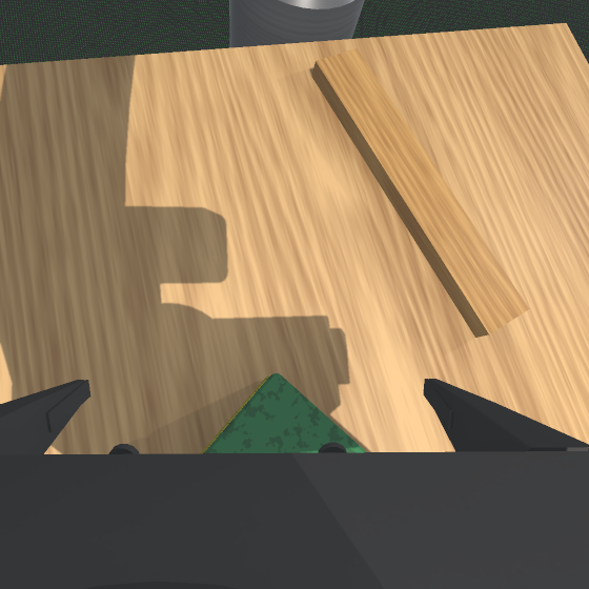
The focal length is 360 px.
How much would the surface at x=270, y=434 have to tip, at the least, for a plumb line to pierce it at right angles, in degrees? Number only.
0
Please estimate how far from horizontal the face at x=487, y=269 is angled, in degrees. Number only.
0
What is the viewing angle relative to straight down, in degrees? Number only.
18
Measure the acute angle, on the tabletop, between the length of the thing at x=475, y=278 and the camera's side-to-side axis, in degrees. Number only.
61
